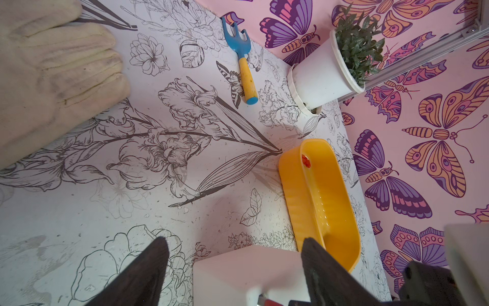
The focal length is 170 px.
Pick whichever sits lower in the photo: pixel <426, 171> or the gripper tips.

the gripper tips

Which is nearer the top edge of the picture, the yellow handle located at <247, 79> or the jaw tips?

the yellow handle located at <247, 79>

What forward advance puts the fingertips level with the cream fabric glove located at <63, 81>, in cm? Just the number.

12.8

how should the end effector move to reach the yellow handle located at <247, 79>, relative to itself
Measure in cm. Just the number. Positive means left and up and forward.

-2.3, 5.0, 32.2

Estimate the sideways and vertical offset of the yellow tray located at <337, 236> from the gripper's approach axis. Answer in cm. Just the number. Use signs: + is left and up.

-24.2, -26.9

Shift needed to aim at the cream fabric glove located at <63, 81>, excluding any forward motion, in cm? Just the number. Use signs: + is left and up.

18.0, 6.8

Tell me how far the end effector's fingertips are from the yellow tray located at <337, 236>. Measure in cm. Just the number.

42.2

